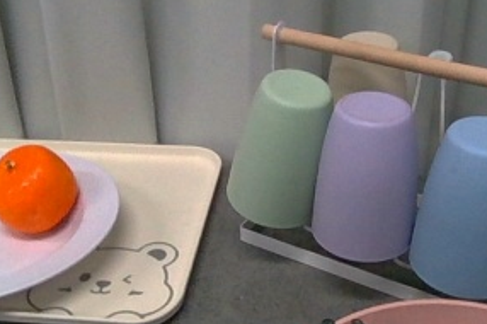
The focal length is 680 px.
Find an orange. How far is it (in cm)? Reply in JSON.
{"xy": [31, 185], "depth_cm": 56.4}
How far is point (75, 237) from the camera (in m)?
0.557
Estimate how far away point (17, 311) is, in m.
0.522
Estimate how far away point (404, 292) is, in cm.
53.1
